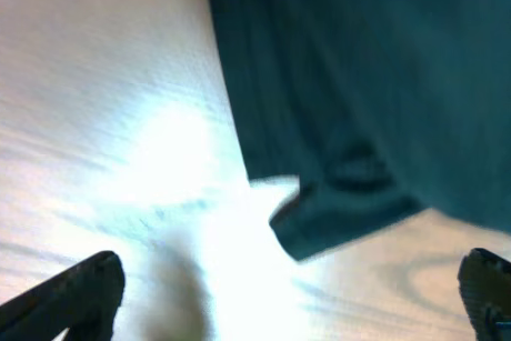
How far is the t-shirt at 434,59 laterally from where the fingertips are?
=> 0.090 metres to the right
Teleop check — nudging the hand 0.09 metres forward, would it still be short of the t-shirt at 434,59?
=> Yes
